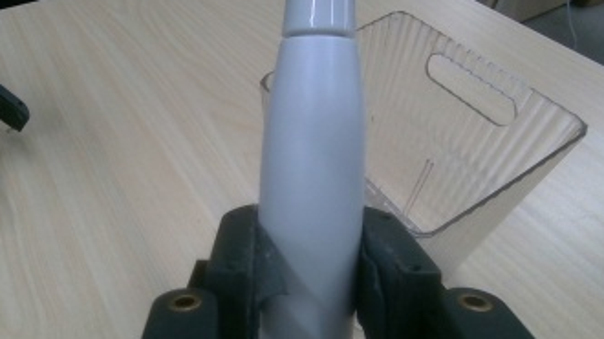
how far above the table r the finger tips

0.125 m

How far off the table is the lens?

0.219 m

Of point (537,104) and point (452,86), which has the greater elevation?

point (537,104)

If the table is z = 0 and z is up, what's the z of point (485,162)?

0.075 m

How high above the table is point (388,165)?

0.027 m

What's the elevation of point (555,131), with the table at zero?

0.109 m

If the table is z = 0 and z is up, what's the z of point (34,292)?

0.000 m

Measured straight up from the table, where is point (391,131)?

0.051 m

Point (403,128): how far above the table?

0.059 m

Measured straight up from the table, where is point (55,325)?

0.000 m

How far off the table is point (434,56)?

0.104 m

